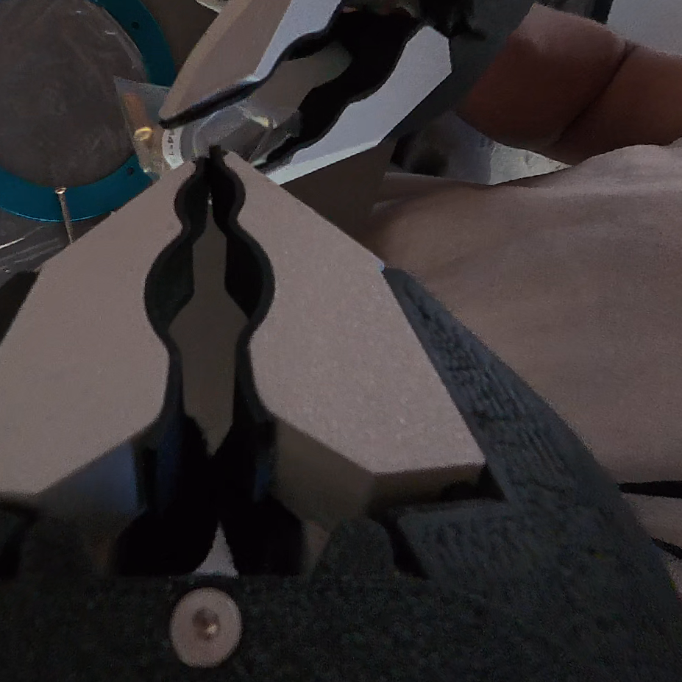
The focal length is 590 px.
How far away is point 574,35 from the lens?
40.6 centimetres

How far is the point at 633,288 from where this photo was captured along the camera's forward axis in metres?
0.331

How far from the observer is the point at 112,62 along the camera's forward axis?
24.5cm

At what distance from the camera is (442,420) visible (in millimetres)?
79

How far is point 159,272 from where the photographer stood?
9.2 centimetres

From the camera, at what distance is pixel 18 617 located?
52 millimetres

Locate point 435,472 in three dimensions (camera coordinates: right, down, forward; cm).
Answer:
(0.9, 1.3, 7.4)

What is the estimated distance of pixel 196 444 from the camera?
1.039ft

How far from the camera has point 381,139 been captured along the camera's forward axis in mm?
189

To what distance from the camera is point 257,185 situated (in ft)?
0.374
